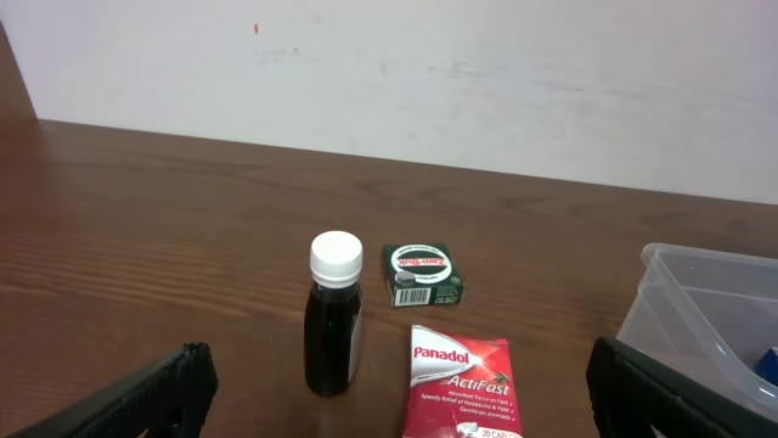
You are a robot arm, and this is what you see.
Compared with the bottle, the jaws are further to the right in the image.
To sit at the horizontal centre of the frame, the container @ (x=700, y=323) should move left.
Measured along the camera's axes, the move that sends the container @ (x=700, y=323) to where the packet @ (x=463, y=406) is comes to 13.6 centimetres to the left, 5.1 centimetres down and 0.7 centimetres forward.
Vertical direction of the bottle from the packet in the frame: up
